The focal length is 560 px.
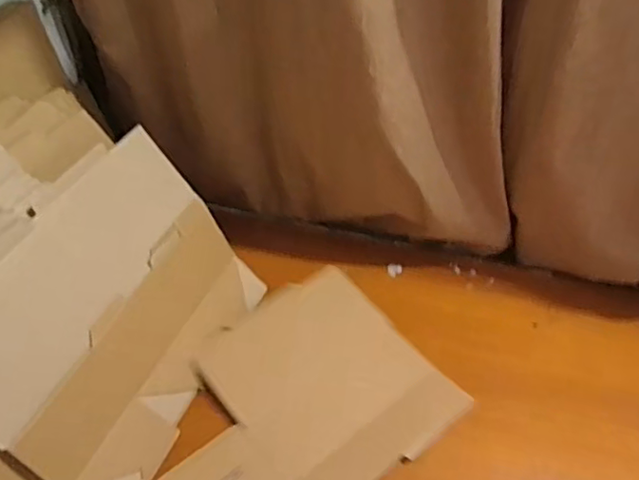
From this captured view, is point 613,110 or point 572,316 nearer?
point 613,110

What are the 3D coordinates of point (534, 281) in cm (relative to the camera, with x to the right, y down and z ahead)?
(36.9, 7.2, 93.7)

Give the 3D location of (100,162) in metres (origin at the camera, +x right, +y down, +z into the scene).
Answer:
(-0.274, -0.096, 0.733)

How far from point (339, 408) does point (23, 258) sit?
430mm

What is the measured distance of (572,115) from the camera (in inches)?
27.36

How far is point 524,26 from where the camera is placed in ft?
2.171

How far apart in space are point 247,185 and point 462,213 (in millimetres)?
386

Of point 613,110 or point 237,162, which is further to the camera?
point 237,162

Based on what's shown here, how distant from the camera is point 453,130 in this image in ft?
2.522

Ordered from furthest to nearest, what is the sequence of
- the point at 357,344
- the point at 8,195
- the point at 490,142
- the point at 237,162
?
the point at 237,162
the point at 357,344
the point at 490,142
the point at 8,195

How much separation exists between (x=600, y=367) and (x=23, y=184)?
813mm

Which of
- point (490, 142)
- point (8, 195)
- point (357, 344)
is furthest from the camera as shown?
point (357, 344)

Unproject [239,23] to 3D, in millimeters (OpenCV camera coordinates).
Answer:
(-103, -285, 767)

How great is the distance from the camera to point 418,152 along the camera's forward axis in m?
0.774

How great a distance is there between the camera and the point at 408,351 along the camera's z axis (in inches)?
32.27

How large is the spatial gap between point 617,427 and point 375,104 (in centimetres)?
54.9

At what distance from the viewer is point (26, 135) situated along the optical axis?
738mm

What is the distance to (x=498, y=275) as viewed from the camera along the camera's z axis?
3.127ft

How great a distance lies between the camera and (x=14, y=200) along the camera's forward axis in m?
0.670

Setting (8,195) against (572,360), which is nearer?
(8,195)

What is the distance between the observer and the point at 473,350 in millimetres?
857

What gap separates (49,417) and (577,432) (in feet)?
2.175

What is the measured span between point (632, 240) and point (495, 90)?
332 mm
